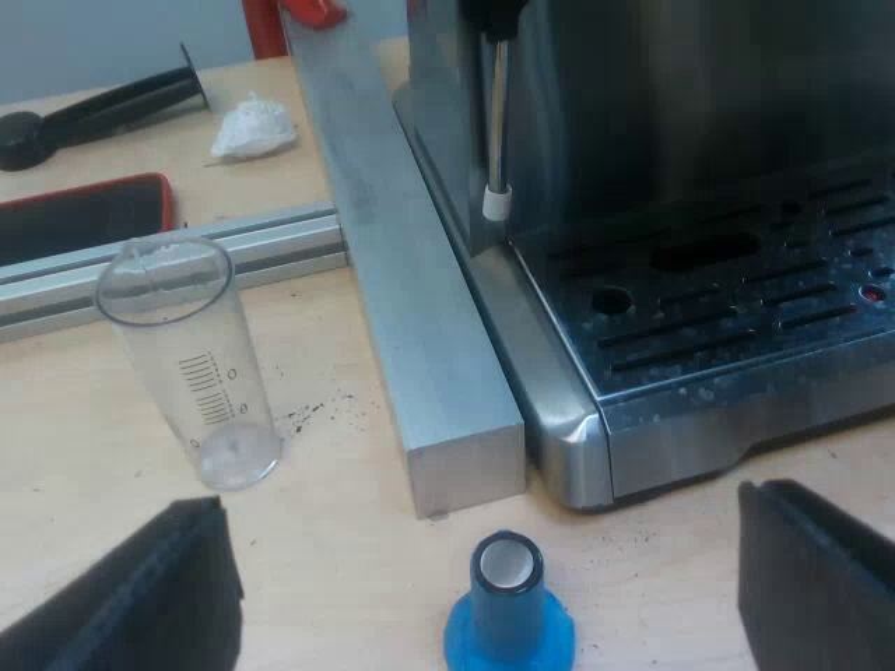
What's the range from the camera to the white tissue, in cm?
57.7

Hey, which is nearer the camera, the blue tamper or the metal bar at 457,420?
blue tamper

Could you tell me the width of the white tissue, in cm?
3.5

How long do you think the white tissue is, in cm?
5.4

